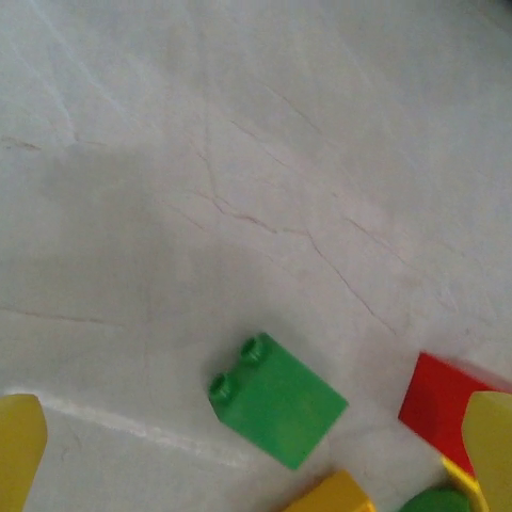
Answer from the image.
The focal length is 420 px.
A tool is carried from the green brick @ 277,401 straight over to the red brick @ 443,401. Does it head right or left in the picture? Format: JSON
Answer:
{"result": "right"}
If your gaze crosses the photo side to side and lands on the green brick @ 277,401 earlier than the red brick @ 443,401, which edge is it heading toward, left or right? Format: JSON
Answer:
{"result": "right"}
